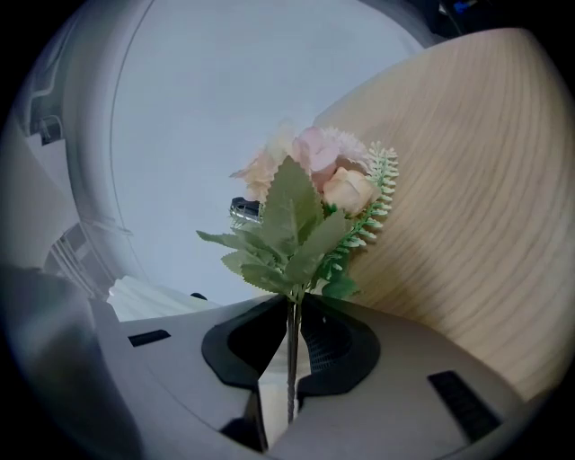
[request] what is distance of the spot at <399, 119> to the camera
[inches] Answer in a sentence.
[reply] The camera sees the spot at <399, 119> at a depth of 3.4 inches.
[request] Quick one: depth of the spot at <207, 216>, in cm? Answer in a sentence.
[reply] The distance between the lens and the spot at <207, 216> is 77.7 centimetres.
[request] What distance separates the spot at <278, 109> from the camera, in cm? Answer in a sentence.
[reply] The camera sees the spot at <278, 109> at a depth of 49.4 centimetres.
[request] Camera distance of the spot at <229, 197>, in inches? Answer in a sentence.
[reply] Relative to the camera, the spot at <229, 197> sits at a depth of 28.2 inches.
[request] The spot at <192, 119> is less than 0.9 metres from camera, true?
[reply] yes
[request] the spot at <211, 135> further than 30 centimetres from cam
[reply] yes
